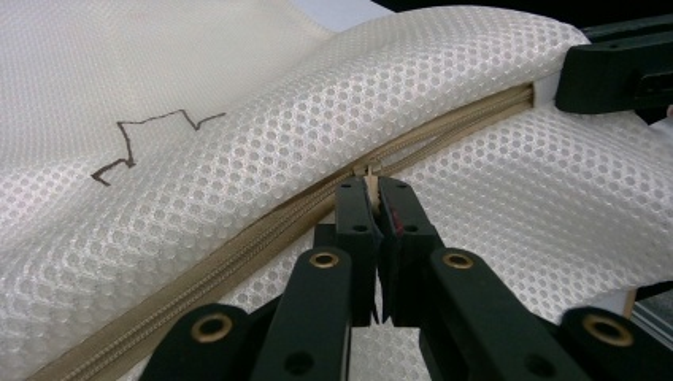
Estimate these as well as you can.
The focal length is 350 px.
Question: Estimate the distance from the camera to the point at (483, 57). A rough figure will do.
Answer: 122 mm

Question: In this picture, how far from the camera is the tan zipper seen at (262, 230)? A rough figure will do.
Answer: 101 mm

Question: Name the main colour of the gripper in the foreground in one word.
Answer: Black

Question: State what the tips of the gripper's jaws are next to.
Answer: The tips of the gripper's jaws are next to the pull of the zipper.

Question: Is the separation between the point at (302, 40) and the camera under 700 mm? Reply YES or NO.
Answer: YES

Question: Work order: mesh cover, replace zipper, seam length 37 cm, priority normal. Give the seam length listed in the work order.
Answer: The seam length listed is 37 cm.

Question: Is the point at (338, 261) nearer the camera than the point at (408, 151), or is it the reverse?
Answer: The point at (338, 261)

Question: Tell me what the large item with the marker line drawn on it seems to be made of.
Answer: It seems to be made of a mesh fabric with small holes.

